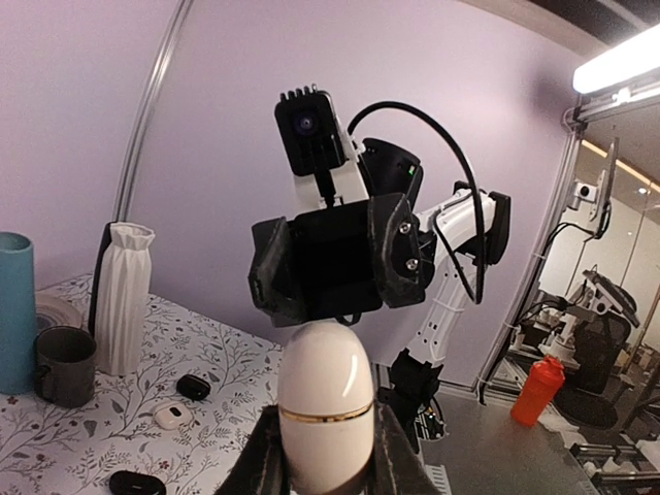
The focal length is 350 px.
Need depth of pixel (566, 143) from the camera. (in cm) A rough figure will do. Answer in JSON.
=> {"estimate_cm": 69}
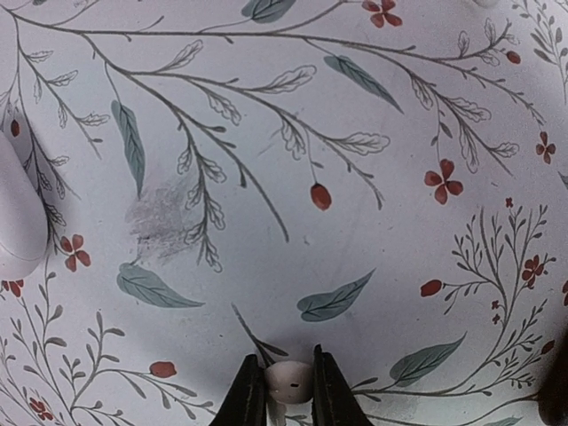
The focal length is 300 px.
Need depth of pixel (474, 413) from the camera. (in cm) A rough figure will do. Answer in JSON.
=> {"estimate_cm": 10}
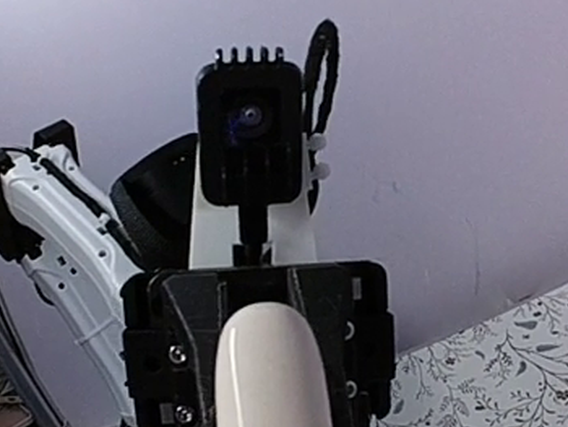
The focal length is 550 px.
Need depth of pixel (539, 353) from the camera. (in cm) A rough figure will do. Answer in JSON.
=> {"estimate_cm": 60}
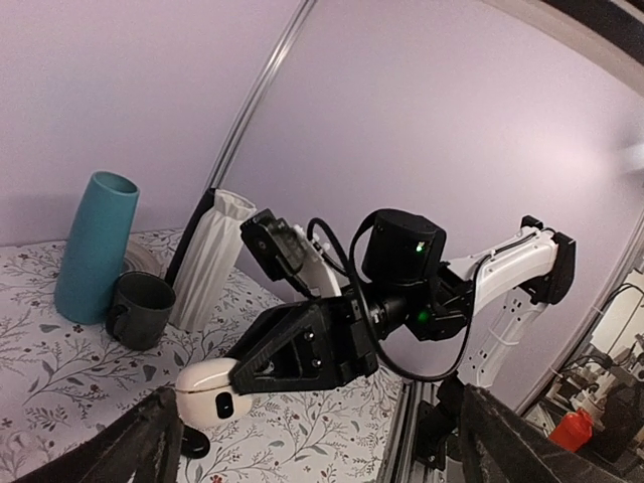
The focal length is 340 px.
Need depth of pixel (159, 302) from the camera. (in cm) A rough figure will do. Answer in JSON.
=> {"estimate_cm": 48}
